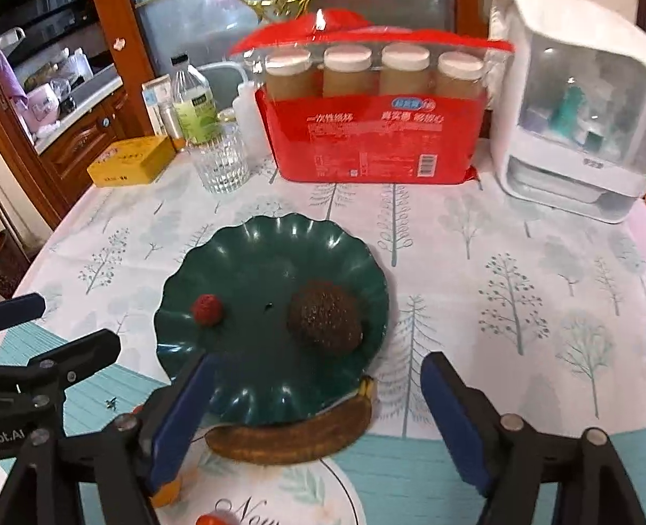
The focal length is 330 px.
range offset point <178, 208> behind point <557, 112>:
16.8 cm
dist point <159, 355> to point <178, 208>:
26.1 cm
point <159, 355> camera depth:
28.2 cm
point <370, 171> z-depth:
43.1 cm
